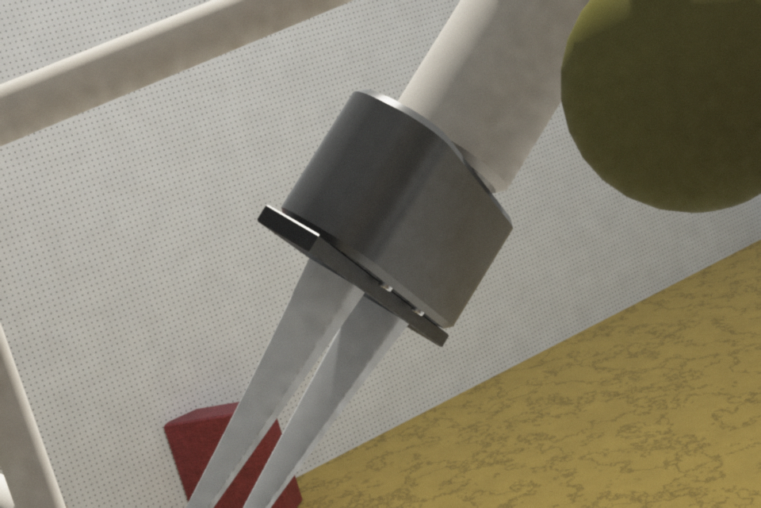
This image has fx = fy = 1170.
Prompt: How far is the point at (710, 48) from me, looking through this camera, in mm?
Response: The camera sees the point at (710, 48) at a depth of 258 mm.

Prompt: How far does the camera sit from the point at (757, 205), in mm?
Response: The camera is separated from the point at (757, 205) by 3736 mm.

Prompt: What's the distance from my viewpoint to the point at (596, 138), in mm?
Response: By my estimate, the point at (596, 138) is 278 mm from the camera.

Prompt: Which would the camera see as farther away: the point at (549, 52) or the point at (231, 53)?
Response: Checking the point at (549, 52) against the point at (231, 53), the farther from the camera turns out to be the point at (231, 53).

